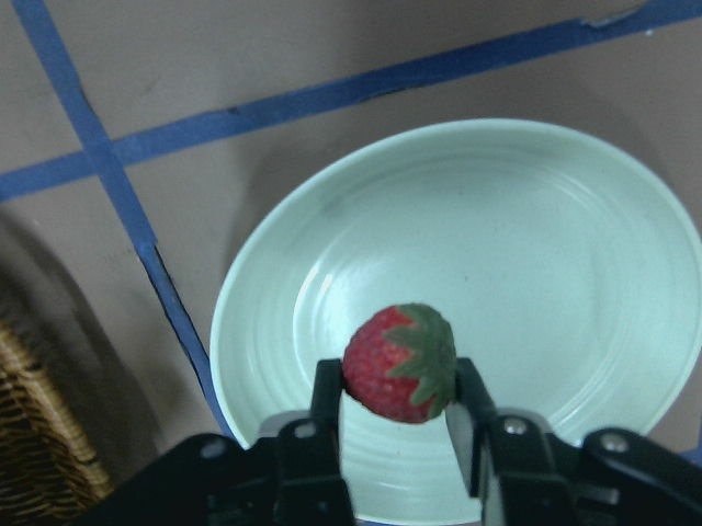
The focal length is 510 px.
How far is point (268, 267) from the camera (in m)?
0.191
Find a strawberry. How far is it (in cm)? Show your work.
Position in the image: (398, 366)
Edge pixels: (399, 305), (399, 421)
Apparent span = 421 - 305 = 116 px
Actual span ≈ 3.1 cm
Depth = focal length × actual span / apparent span = 510 × 3.1 / 116 = 13.6 cm
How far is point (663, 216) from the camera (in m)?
0.188
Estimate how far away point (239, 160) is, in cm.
18.7
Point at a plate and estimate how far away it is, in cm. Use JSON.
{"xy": [554, 251], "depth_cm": 20.9}
